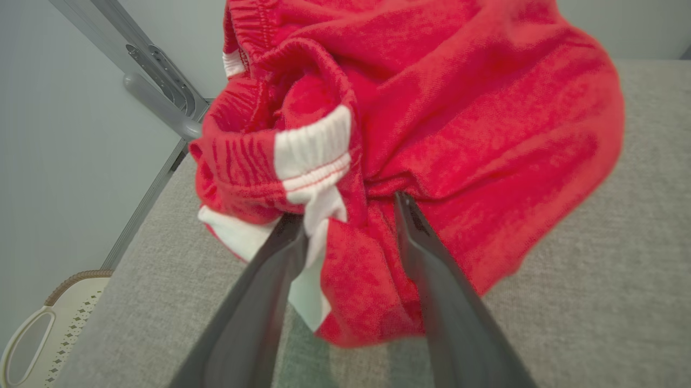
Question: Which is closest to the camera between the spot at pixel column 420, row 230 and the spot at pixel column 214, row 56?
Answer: the spot at pixel column 420, row 230

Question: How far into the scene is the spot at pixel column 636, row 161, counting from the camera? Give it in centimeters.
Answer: around 10.0 cm

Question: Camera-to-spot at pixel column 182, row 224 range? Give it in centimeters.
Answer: around 14.7 cm

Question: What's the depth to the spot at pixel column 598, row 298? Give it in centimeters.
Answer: around 7.9 cm

